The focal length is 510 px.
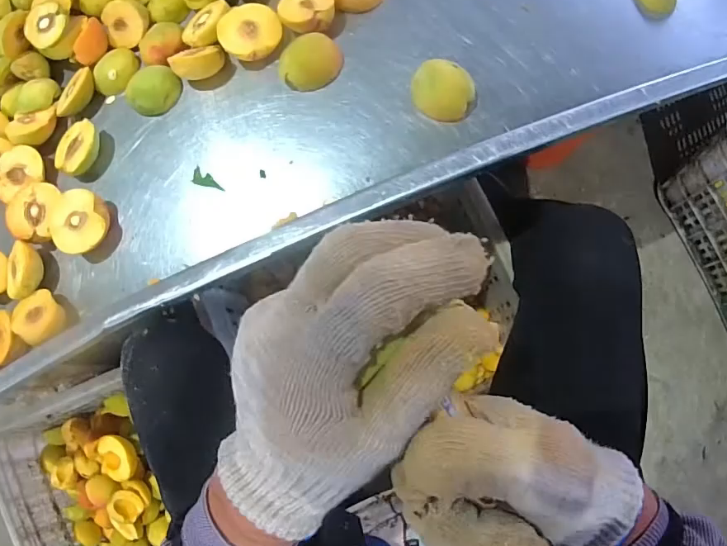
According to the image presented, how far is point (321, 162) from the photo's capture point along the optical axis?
0.472 m

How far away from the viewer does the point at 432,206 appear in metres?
0.737

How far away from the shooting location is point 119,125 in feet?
1.666

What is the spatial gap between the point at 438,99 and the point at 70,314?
1.421 feet

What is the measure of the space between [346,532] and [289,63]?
16.31 inches

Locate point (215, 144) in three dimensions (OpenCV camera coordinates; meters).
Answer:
(-0.147, -0.131, 0.486)

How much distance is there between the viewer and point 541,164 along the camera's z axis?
0.833m

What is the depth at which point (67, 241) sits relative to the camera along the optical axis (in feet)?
1.473

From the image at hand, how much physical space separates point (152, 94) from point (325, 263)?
1.347 feet

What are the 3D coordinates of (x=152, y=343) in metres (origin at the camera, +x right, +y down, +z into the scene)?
(-0.181, 0.059, 0.407)

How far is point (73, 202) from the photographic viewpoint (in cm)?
45.5

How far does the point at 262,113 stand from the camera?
1.595 feet

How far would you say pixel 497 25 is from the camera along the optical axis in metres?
0.476

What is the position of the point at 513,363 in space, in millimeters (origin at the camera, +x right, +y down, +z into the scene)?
(129, 77, 419)

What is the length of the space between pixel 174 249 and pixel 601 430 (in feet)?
1.408

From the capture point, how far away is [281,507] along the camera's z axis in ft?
0.627

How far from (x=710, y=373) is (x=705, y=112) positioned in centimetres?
49.2
